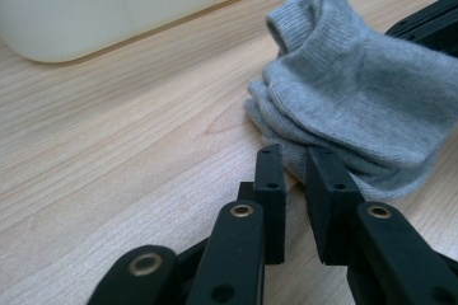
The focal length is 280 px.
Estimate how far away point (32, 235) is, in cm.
10.0
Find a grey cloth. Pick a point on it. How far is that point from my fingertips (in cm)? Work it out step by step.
Where the fingertips would meet: at (290, 171), depth: about 11.4 cm
Grey cloth: at (361, 94), depth: about 9.9 cm
Forward = object depth - fingertip depth = 9.9 - 11.4 = -1.5 cm
Right of the fingertips: about 2.4 cm
Down from the fingertips: about -2.8 cm
Straight-line distance = sqrt(forward^2 + right^2 + down^2) = sqrt((-1.5)^2 + 2.4^2 + (-2.8)^2) = 4.0 cm
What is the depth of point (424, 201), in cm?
11.8
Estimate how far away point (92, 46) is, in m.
0.147
